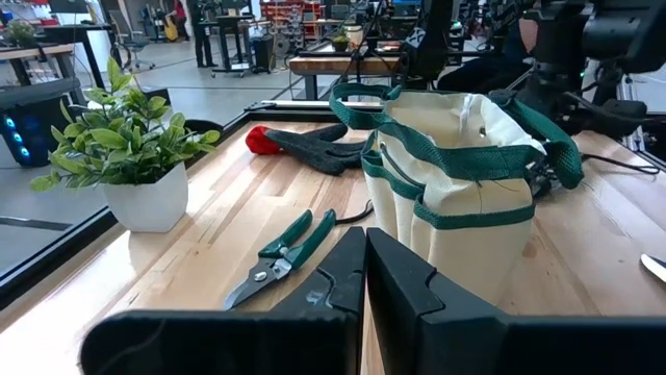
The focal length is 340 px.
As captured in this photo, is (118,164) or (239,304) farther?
(118,164)

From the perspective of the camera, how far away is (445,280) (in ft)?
0.23

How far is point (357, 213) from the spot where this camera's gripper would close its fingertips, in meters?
0.31

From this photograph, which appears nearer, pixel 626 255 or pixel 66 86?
pixel 626 255

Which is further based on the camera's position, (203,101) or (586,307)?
(203,101)

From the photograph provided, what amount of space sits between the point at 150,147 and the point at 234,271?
0.503ft

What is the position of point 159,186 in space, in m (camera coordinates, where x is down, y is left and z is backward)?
(-0.004, 0.190, -0.363)

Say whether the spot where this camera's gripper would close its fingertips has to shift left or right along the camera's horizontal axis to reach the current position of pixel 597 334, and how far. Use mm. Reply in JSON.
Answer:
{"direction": "right", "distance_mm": 17}

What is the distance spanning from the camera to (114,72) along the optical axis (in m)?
0.36

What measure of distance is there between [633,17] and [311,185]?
1.314ft

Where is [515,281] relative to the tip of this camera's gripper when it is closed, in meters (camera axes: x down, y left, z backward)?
(0.065, -0.156, -0.200)

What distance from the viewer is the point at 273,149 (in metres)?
0.59

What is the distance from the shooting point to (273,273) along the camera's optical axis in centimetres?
31.2

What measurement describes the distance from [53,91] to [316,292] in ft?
11.35

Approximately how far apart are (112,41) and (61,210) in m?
2.01

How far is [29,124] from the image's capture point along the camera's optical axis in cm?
250.5

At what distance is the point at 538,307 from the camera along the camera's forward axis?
0.928 feet

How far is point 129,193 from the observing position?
1.155ft

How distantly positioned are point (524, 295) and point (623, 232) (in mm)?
177

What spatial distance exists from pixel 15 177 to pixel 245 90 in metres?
1.99

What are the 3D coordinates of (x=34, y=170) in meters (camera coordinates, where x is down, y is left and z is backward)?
(-0.156, 2.347, -2.601)

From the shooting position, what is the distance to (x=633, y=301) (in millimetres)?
286

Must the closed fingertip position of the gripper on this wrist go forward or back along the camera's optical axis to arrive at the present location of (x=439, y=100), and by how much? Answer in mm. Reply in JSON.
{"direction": "forward", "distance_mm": 201}

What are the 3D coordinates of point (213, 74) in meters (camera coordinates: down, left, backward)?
(-1.469, 1.545, -4.260)

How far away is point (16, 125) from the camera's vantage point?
244.0 centimetres

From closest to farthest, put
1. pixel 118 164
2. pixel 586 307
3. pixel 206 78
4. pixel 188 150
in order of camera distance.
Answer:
pixel 586 307, pixel 118 164, pixel 188 150, pixel 206 78

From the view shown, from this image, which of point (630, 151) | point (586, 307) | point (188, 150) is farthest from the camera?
point (630, 151)
